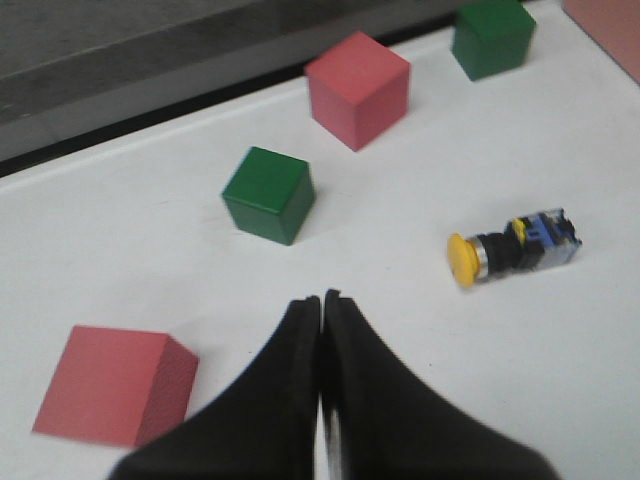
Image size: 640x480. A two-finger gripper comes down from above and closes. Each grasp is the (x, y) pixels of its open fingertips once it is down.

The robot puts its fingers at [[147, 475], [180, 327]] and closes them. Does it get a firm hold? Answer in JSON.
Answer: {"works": true}

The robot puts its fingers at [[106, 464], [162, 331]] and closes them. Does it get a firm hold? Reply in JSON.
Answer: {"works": true}

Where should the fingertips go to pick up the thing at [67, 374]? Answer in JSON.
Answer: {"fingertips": [[57, 441], [186, 339]]}

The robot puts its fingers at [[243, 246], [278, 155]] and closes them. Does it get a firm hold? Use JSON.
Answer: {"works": true}

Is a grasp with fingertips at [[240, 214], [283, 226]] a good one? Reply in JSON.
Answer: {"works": false, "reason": "too_narrow"}

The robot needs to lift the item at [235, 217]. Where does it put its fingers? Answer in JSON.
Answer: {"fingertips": [[218, 205], [307, 234]]}

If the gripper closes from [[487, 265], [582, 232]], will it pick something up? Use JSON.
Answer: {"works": false, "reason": "finger_hits_object"}

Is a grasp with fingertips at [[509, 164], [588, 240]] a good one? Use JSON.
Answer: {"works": false, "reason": "slips"}

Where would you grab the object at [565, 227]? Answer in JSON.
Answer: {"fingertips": [[493, 224], [522, 288]]}

